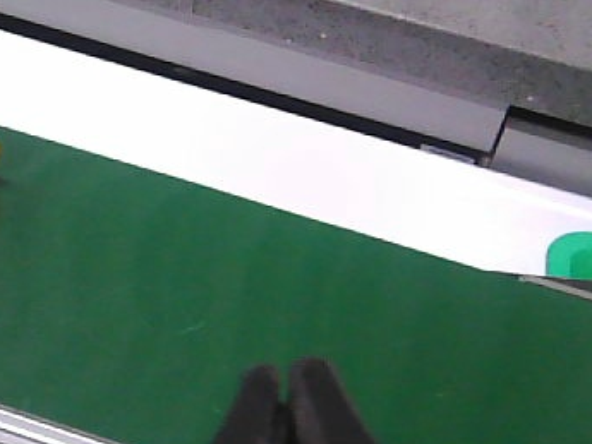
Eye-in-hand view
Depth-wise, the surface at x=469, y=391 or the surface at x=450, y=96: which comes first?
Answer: the surface at x=469, y=391
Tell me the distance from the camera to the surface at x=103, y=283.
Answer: 35.3 cm
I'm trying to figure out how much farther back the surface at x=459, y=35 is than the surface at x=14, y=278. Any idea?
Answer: 17.4 cm
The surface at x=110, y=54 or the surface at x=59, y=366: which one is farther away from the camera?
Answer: the surface at x=110, y=54
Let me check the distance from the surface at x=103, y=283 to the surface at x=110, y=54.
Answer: 29.4 cm
